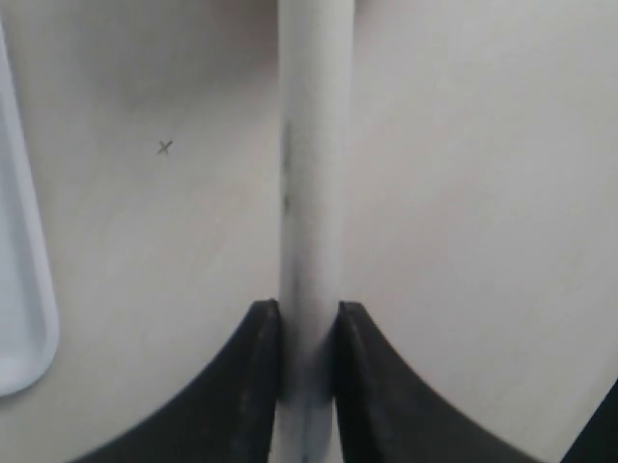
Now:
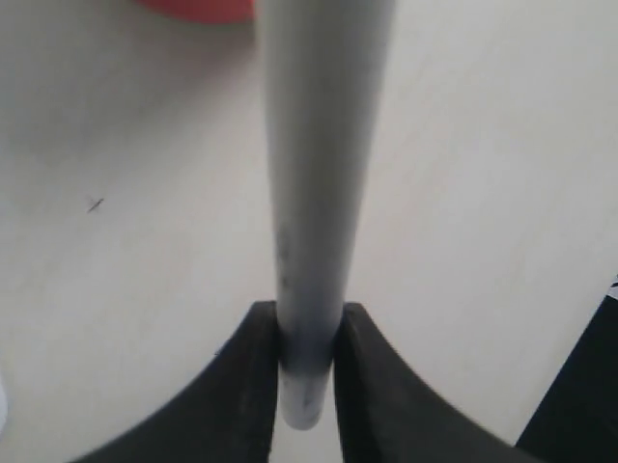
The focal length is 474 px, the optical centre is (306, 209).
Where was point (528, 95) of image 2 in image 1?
[594, 72]
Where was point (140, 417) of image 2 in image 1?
[180, 366]
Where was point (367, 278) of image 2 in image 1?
[414, 249]
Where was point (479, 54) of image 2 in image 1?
[542, 28]
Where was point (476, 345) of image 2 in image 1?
[529, 334]
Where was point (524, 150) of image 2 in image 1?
[588, 130]
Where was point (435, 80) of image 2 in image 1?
[495, 52]
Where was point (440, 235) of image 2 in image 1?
[494, 212]
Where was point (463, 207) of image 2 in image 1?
[519, 185]
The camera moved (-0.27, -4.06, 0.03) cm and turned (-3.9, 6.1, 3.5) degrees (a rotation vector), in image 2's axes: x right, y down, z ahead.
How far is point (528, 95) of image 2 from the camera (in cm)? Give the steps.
In image 1: (594, 72)
Lens distortion: small
With the camera's turn undone = (594, 72) rotated by (3.9, -6.1, -3.5) degrees = (525, 30)
Disparity in y = 30 - 95 = -65 px
Pixels from centre = 30 - 209 = -179 px
Depth = (focal length * move down - pixels from centre * move ahead) / disparity = (474 * (-4.06) - (-179) * 0.03) / (-65) = (-1924.44 - (-5.37)) / (-65) = -1919.07 / (-65) = 29.5 cm
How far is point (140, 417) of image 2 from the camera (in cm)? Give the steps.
In image 1: (180, 366)
Lens distortion: small
With the camera's turn undone = (180, 366) rotated by (3.9, -6.1, -3.5) degrees = (137, 344)
Disparity in y = 344 - 417 = -73 px
Pixels from centre = 344 - 209 = 135 px
Depth = (focal length * move down - pixels from centre * move ahead) / disparity = (474 * (-4.06) - 135 * 0.03) / (-73) = (-1924.44 - 4.05) / (-73) = -1928.49 / (-73) = 26.4 cm
